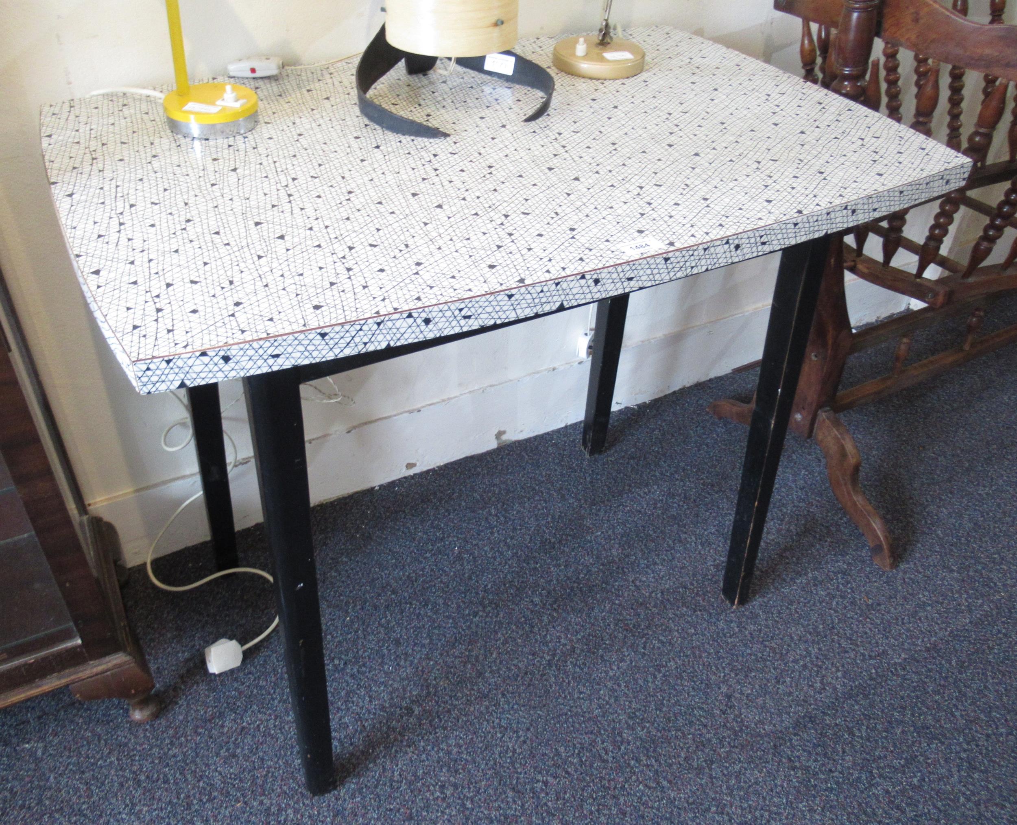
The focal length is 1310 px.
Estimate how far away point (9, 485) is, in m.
1.955
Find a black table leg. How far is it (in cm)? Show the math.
Location: (293, 562)
Endpoints: (269, 372), (320, 791)
Span in the image = √((320 − 269)² + (791 − 372)²) = 422 px
True span ≈ 60.0 cm
Depth = focal length × true span / span in the image = 1310 × 60.0 / 422 = 186.3 cm
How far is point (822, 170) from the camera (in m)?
1.948
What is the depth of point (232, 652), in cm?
236.9
